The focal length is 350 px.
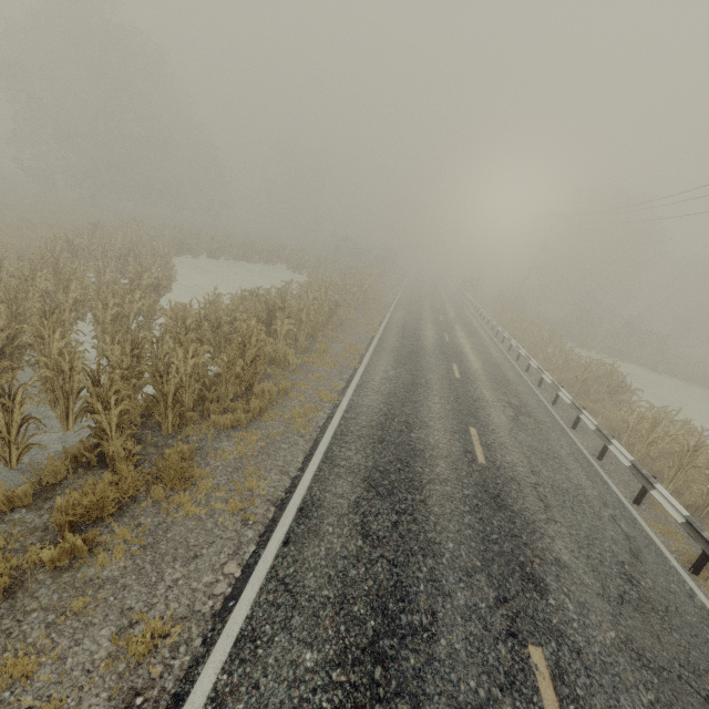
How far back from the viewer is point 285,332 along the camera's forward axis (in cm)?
1179

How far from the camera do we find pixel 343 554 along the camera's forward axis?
5.19 meters

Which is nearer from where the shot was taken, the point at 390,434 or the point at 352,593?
the point at 352,593

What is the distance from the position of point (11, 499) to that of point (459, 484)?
292 inches

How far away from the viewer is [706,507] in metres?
8.98

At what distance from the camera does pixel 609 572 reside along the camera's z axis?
611 cm

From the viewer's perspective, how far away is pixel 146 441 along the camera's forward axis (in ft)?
22.2

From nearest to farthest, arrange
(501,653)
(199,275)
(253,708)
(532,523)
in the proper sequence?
(253,708) → (501,653) → (532,523) → (199,275)

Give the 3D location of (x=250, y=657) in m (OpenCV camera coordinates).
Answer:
(-1.10, 3.22, 3.77)

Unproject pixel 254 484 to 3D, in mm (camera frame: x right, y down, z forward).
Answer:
(-1764, 2291, 6238)

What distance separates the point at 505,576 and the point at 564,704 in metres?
1.55

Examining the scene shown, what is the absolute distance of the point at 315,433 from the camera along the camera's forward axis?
830 cm

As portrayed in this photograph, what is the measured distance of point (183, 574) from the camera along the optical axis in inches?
181

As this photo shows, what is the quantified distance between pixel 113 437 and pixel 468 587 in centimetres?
606

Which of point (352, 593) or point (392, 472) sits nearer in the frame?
point (352, 593)

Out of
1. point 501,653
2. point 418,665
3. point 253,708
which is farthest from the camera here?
point 501,653

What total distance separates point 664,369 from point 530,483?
94.7ft

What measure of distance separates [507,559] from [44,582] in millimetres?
6349

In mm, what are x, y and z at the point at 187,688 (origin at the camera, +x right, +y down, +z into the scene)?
(-1628, 3261, 3461)

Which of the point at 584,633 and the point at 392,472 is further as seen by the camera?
the point at 392,472

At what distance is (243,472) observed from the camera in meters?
6.58
